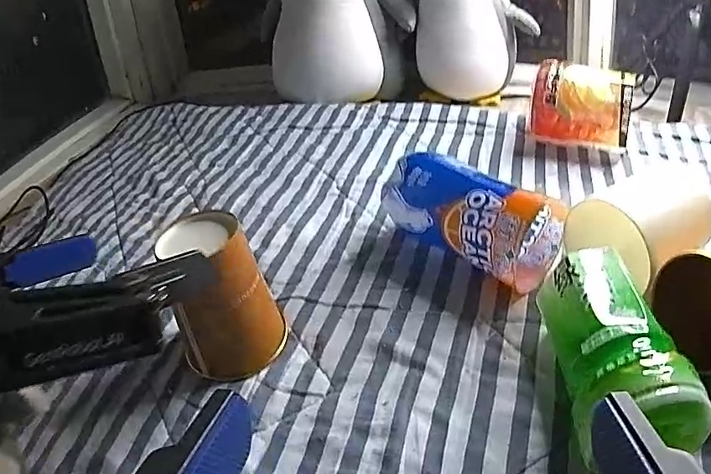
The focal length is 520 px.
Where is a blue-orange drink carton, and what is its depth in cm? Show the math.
Location: (447, 203)
Opposite edges: (454, 252), (494, 178)
Size in pixels = sqrt((494 - 454)**2 + (252 - 178)**2) = 84 px
True size ~ 5.7 cm
Depth = focal length * true size / size in pixels = 520 * 5.7 / 84 = 35.3 cm
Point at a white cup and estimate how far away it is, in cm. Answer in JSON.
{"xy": [656, 215], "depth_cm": 30.1}
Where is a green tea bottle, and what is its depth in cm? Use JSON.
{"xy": [609, 343], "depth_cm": 23.4}
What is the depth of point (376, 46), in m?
0.611
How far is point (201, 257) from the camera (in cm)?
21.7
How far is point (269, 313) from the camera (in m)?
0.312
